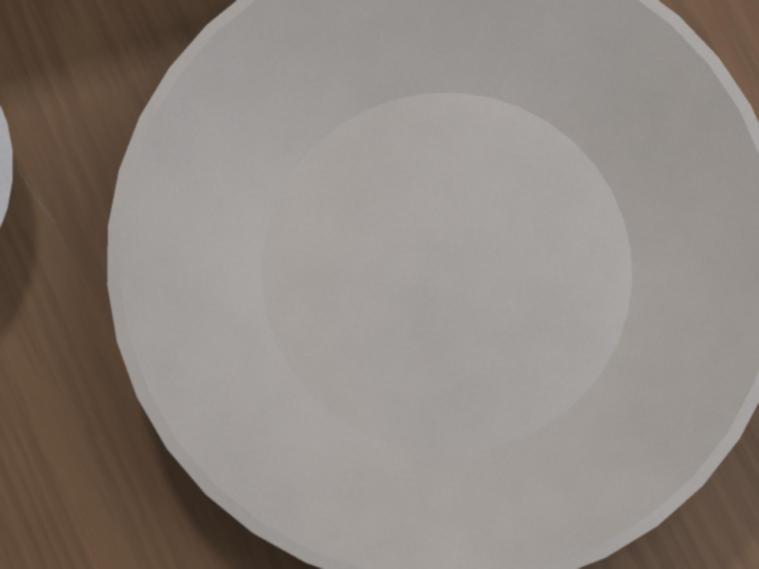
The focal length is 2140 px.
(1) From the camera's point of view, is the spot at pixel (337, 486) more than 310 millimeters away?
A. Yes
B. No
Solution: A
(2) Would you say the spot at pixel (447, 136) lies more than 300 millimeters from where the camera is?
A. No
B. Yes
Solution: B
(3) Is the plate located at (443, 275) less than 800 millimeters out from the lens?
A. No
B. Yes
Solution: B
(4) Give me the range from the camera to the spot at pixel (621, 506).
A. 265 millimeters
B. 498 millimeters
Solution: B
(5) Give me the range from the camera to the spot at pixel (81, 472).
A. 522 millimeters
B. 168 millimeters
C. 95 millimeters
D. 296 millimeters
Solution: A
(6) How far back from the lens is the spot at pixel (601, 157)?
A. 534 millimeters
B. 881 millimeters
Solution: A
